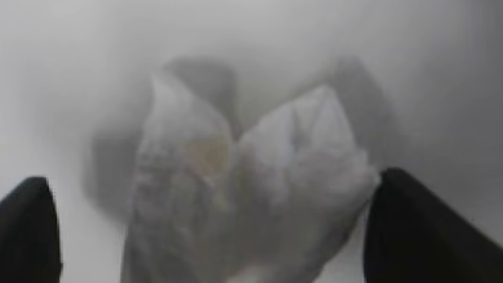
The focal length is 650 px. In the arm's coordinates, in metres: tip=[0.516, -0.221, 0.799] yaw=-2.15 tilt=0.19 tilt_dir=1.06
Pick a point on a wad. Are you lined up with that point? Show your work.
Wad: pixel (230, 221)
Where the gripper would land: (214, 227)
Offset right in the picture ≈ 0.003 m
Offset up in the picture ≈ 0.001 m
Picture right, in the arm's axes = (cos(yaw), sin(yaw)) = (cos(-2.15), sin(-2.15)) = (-0.547, -0.837)
Picture up, in the arm's axes = (-sin(yaw), cos(yaw)) = (0.837, -0.547)
Move = offset right * picture right + offset up * picture up = 0.003 * (-0.547, -0.837) + 0.001 * (0.837, -0.547) = (-0.001, -0.003) m
New position = tip + move = (0.516, -0.221) + (-0.001, -0.003) = (0.515, -0.224) m
Length of the move = sqrt((-0.001)^2 + (-0.003)^2) = 0.003 m
Lined up (within 0.02 m)? 0.003 < 0.02, so yes
